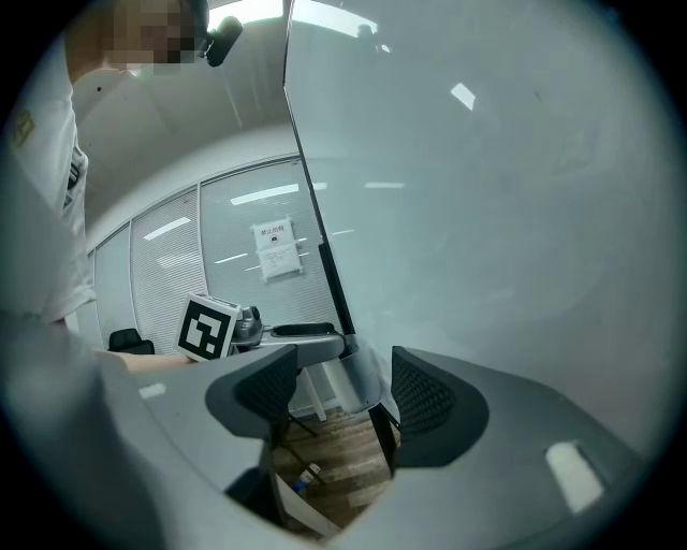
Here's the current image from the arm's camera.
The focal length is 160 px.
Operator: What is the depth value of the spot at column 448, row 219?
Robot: The depth is 68mm.
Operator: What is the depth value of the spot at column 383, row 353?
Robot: The depth is 181mm.
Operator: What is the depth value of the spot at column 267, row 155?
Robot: The depth is 1279mm.
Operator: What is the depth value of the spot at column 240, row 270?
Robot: The depth is 1173mm.
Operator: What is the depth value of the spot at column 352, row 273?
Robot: The depth is 213mm.
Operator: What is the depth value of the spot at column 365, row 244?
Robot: The depth is 158mm.
